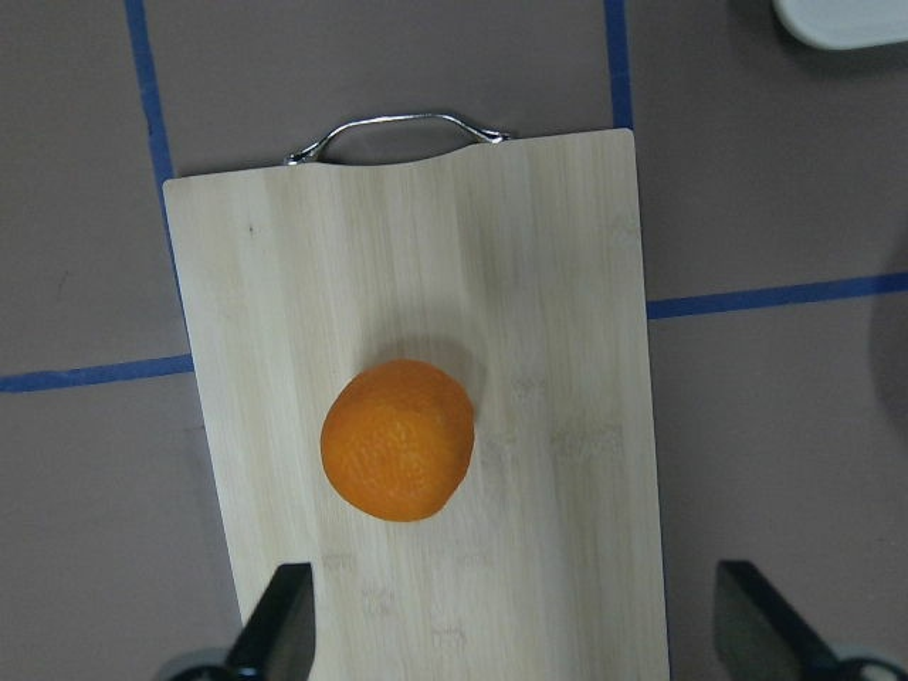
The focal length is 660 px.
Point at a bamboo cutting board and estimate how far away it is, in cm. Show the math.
Pixel: (484, 261)
Edge pixels: (209, 436), (650, 404)
Span in the image = sqrt((650 - 209)**2 + (436 - 404)**2) = 442 px
Physical span ~ 24.3 cm
Depth = focal length * physical span / span in the image = 660 * 24.3 / 442 = 36.3 cm
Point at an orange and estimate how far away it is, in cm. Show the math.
Pixel: (399, 426)
Edge pixels: (354, 506), (443, 373)
Span in the image = sqrt((443 - 354)**2 + (506 - 373)**2) = 160 px
Physical span ~ 7.3 cm
Depth = focal length * physical span / span in the image = 660 * 7.3 / 160 = 30.1 cm
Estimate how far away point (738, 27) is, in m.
0.323
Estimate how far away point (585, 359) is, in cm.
35.0
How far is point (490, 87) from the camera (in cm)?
33.2
